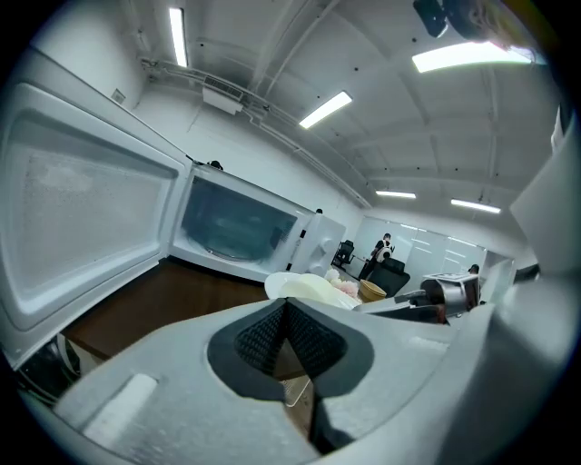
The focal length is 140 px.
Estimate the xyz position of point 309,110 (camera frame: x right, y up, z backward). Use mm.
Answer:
(497, 2888, -2642)

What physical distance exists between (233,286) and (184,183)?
10.83 inches

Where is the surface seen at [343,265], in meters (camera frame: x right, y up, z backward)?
(2.179, -1.376, -5.108)

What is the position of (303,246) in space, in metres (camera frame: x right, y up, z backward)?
(0.043, -0.044, -0.378)

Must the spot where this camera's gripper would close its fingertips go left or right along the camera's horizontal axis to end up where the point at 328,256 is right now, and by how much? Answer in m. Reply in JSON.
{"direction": "right", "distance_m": 0.108}

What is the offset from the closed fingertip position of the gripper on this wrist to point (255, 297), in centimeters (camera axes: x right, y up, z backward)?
(-9.0, -11.5, -21.1)

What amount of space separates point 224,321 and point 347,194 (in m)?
5.261

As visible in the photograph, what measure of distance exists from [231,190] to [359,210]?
5.653 metres

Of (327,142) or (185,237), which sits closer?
(185,237)

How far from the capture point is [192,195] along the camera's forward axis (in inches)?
12.10

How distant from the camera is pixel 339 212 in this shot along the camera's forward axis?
15.520ft

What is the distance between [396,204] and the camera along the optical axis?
432.0 centimetres

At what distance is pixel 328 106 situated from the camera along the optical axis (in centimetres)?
172.1

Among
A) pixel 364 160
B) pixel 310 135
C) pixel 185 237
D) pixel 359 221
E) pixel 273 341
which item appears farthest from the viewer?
pixel 359 221

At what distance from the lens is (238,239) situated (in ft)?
1.212

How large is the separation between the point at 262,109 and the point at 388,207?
5.212 meters

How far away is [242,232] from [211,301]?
0.191 m

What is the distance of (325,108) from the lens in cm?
177.8

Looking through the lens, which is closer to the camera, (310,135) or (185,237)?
(185,237)

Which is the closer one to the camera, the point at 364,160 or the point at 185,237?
the point at 185,237

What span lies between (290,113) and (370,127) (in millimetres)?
1991

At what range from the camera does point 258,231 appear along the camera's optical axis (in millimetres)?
374

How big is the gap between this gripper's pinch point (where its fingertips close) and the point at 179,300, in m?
0.242

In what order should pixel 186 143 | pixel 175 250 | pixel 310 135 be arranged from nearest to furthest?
pixel 175 250 < pixel 186 143 < pixel 310 135

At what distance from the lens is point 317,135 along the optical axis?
119.02 inches

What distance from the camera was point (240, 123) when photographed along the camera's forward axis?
9.386 ft

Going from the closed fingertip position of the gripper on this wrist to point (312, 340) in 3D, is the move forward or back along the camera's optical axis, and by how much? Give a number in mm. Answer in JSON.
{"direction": "back", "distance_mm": 38}
